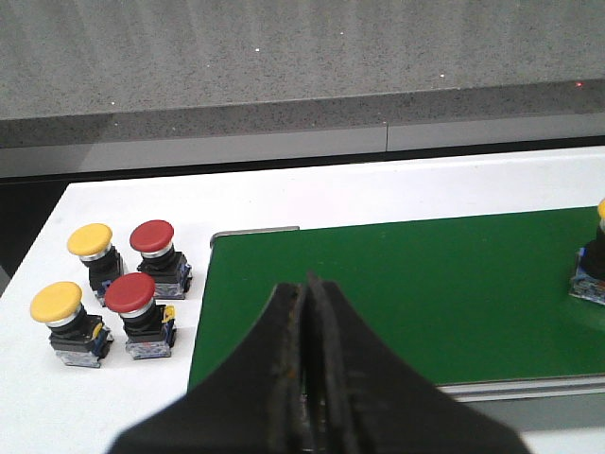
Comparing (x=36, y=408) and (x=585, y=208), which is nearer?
(x=36, y=408)

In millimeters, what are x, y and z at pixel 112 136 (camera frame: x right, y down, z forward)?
(-234, -85, 570)

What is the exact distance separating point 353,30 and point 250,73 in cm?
18.2

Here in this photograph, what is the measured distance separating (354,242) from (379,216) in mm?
132

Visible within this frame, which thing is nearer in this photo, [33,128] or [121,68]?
[33,128]

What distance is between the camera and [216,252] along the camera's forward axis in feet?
1.292

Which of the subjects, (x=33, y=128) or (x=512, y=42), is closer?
(x=33, y=128)

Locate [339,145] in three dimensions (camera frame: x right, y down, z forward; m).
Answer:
(0.046, -0.077, 0.582)

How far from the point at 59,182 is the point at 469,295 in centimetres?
53.4

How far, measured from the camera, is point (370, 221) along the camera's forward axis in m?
0.507

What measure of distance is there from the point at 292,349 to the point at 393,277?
28.8cm

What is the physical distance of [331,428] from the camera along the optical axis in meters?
0.071

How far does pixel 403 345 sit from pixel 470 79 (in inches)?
13.56

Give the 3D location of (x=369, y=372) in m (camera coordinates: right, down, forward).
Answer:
(0.010, 0.025, 0.071)

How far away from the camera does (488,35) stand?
0.621 m

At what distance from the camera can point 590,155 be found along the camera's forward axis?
56.1 cm

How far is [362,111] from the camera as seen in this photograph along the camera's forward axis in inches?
21.33

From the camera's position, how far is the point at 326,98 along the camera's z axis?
0.530 m

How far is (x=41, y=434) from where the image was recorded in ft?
1.164

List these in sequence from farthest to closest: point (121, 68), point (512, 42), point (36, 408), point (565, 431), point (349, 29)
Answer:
point (349, 29), point (121, 68), point (512, 42), point (36, 408), point (565, 431)

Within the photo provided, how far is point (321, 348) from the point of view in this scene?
0.299 feet

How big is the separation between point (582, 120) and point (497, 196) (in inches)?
6.10

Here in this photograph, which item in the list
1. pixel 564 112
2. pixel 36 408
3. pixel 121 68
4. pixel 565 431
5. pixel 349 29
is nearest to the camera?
pixel 565 431
